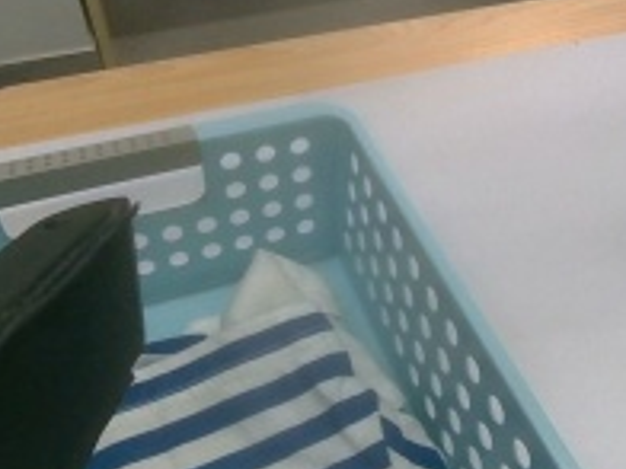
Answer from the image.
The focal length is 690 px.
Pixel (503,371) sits 20.1 cm from the camera.
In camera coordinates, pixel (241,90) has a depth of 47.1 cm.
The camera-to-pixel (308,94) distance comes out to 43.3 cm.
